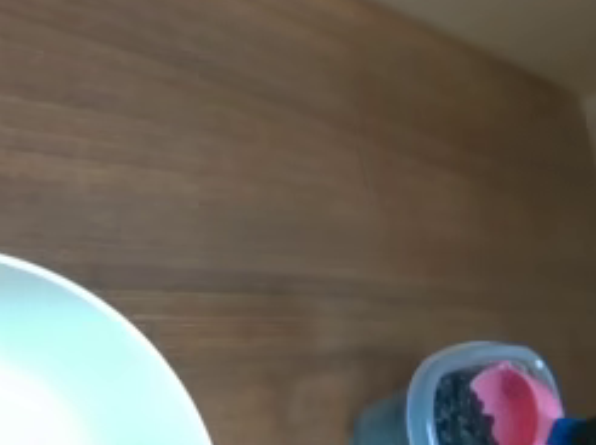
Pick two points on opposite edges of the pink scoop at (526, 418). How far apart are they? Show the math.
Real span ≈ 4.2 cm
Opposite edges: (492, 428), (560, 409)
Span in the image = √((560 - 492)² + (428 - 409)²) = 71 px
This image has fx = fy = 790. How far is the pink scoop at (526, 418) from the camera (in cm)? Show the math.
Distance from the camera = focal length · real span / span in the image = 790 · 4.2 / 71 = 46.7 cm
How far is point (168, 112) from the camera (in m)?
0.425
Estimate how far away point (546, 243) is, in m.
0.747
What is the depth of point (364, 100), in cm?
57.2
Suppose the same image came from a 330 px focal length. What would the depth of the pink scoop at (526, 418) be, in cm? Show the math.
Distance from the camera = focal length · real span / span in the image = 330 · 4.2 / 71 = 19.5 cm
